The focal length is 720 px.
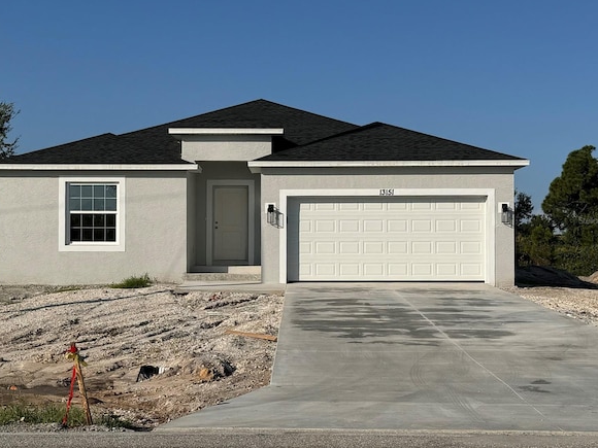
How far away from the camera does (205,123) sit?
1965 centimetres

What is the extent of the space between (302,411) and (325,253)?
1076 cm

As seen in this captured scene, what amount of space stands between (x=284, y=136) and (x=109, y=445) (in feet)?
52.8

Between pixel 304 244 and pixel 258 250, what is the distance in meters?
2.79

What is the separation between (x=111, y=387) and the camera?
28.7 ft

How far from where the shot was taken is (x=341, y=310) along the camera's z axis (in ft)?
44.2

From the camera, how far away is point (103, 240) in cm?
1836

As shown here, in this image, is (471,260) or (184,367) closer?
(184,367)

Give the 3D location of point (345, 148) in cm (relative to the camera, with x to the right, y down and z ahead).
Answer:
(121, -195, 1851)

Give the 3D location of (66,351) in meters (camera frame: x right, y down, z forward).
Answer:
(-3.47, 1.91, 10.63)

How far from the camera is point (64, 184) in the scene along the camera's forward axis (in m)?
18.3

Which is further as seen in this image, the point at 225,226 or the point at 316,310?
the point at 225,226

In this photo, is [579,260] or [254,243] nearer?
[254,243]

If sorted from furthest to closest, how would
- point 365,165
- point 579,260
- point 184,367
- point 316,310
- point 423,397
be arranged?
point 579,260, point 365,165, point 316,310, point 184,367, point 423,397

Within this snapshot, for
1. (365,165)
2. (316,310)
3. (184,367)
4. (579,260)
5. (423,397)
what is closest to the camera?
(423,397)

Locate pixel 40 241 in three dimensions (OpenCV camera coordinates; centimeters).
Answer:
(-662, 45, 1824)

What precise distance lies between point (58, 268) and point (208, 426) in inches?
508

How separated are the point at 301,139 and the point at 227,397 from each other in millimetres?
14103

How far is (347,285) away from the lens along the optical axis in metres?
17.3

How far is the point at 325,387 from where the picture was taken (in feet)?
26.4

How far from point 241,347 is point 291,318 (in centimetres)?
220

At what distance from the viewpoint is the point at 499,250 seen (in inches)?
689

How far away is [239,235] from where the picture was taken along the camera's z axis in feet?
66.8
